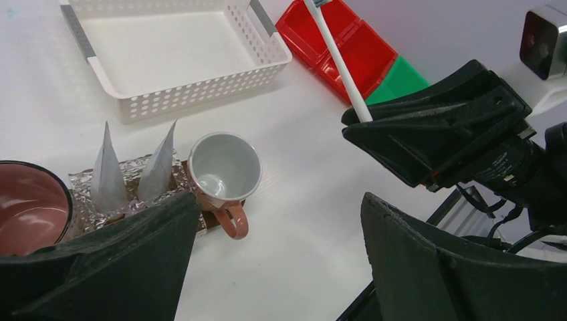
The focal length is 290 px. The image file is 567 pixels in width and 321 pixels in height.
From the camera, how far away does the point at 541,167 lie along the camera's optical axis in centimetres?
24.4

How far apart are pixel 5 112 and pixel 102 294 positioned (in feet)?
1.386

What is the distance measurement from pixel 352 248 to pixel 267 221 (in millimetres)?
165

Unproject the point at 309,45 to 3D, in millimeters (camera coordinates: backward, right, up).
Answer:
(-659, 50, 270)

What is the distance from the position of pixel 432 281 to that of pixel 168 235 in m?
0.092

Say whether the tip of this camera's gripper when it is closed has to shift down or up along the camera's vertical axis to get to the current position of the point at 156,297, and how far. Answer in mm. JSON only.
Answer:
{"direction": "down", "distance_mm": 32}

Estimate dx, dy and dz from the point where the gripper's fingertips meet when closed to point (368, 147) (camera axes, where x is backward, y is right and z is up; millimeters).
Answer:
(-100, 75, 31)

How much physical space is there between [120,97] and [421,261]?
14.46 inches

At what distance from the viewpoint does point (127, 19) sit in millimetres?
477

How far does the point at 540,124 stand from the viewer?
0.584 meters

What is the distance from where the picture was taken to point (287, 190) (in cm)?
49.0

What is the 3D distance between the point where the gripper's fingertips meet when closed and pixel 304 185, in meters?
0.362

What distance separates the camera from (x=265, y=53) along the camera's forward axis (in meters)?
0.534

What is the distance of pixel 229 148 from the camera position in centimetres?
35.1

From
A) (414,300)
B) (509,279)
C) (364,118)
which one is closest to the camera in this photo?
(509,279)

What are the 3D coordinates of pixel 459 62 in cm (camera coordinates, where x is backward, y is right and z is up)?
(-65.4, 39.1, 23.0)

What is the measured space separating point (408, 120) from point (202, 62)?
40.3 centimetres

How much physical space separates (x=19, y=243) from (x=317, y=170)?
0.414 meters

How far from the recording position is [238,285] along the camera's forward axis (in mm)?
397

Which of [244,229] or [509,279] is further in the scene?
[244,229]

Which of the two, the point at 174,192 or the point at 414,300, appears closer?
the point at 414,300

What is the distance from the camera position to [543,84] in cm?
20.7

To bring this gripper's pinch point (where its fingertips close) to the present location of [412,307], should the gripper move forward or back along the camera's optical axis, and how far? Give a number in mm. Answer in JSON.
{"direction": "back", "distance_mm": 64}

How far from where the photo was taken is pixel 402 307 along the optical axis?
9.3 centimetres

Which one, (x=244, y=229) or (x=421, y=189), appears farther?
(x=421, y=189)

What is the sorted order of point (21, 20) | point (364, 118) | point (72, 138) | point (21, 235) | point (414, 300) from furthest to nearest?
point (21, 20) > point (72, 138) > point (21, 235) > point (364, 118) > point (414, 300)

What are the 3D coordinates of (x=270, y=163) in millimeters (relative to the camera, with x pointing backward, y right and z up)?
(-496, -29, 0)
